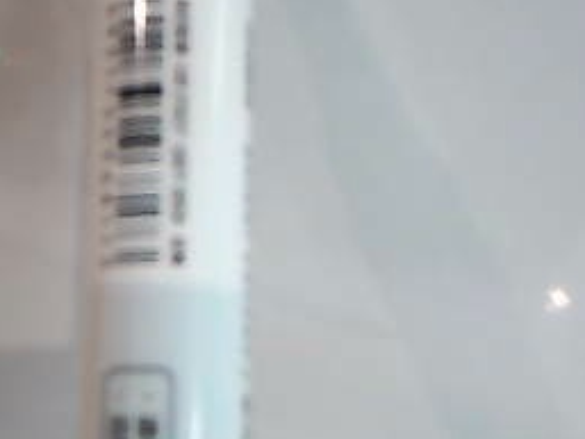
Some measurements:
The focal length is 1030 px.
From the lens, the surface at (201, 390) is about 82 mm away.
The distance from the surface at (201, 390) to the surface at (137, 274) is 11 mm.
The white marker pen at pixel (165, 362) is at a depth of 81 mm.
